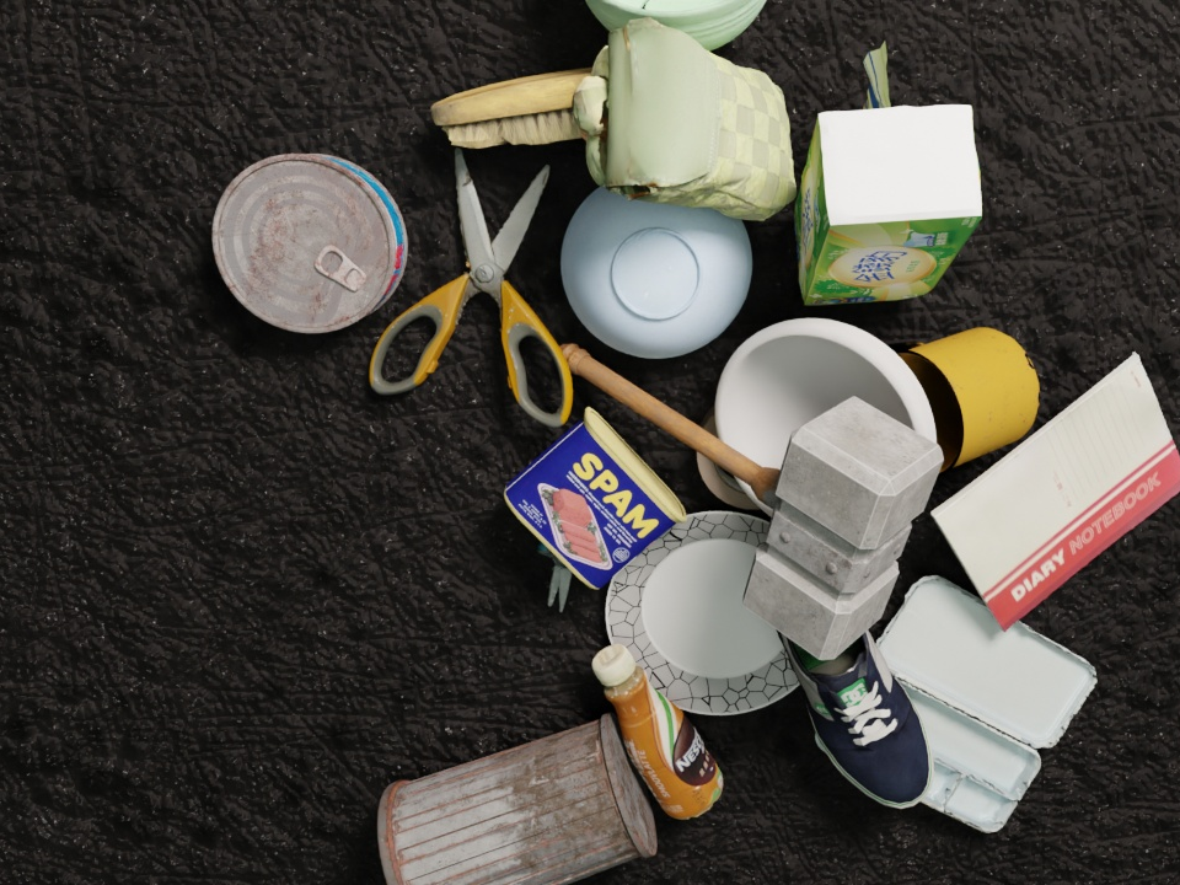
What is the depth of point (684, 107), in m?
0.727
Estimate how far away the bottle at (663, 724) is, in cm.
95.0
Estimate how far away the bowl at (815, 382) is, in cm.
85.1
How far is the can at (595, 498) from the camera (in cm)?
88.8
